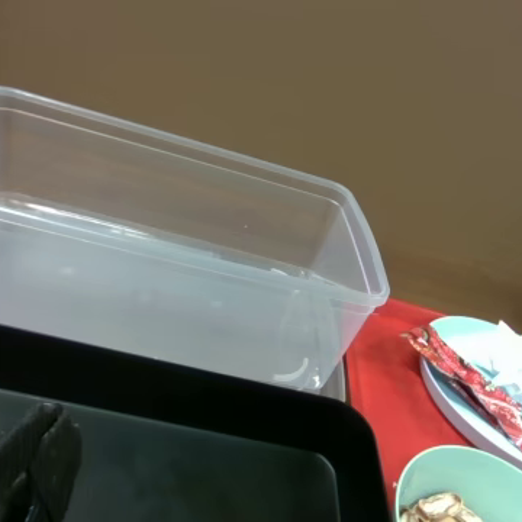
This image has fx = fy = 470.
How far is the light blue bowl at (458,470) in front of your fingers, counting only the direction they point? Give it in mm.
132 mm

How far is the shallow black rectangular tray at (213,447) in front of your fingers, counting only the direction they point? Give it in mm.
134 mm

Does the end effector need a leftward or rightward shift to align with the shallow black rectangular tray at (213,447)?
left

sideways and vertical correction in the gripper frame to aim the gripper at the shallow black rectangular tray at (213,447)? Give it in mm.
54 mm left / 152 mm down

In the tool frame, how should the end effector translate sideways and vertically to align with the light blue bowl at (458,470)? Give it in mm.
96 mm right / 170 mm down

